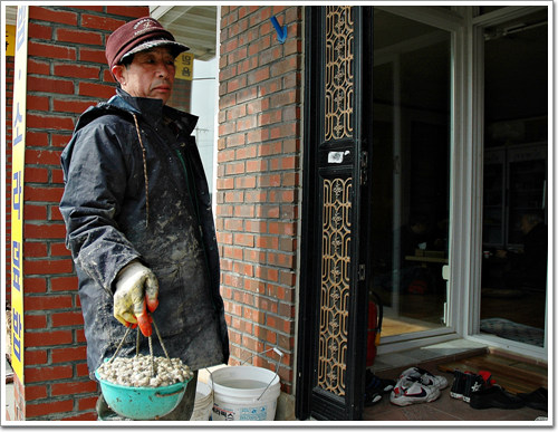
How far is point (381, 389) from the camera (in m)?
3.76
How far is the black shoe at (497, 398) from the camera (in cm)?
357.2
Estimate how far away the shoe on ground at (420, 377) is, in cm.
388.1
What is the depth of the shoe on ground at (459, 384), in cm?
373.8
